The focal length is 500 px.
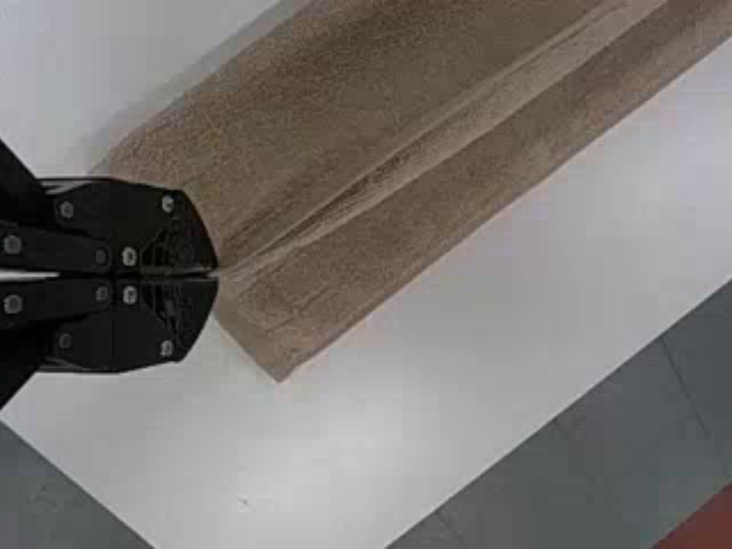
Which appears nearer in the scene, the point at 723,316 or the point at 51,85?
the point at 51,85

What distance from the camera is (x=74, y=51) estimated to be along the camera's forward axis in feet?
0.845

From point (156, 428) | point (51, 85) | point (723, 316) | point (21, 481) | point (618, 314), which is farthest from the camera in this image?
point (723, 316)

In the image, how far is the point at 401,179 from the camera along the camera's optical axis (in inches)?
11.97

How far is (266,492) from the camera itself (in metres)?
0.347

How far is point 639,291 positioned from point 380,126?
23.7cm

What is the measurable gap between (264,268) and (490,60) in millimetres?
187

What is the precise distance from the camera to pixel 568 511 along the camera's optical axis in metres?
1.543

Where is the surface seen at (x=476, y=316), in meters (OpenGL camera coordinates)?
(0.078, -0.030, -0.348)

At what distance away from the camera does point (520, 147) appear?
320 millimetres

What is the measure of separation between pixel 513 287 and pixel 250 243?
7.17 inches

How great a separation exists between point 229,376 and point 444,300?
0.150 metres

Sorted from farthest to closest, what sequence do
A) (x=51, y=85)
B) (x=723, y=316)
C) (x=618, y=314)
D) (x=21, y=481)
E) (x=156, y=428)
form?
(x=723, y=316) → (x=21, y=481) → (x=618, y=314) → (x=156, y=428) → (x=51, y=85)

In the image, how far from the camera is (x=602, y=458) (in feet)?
4.961

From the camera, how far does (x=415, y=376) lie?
0.349 m

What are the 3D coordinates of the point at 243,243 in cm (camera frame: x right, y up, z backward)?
(-7.1, 1.8, -29.4)

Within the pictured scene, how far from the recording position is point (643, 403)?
1.483 metres

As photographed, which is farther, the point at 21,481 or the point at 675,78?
the point at 21,481

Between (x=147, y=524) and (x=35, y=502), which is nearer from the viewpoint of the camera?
(x=147, y=524)

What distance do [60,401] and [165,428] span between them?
0.062 metres

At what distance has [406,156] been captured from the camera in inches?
11.84

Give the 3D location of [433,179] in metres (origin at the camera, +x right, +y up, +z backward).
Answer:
(0.043, 0.060, -0.312)

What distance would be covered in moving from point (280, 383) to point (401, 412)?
0.090m
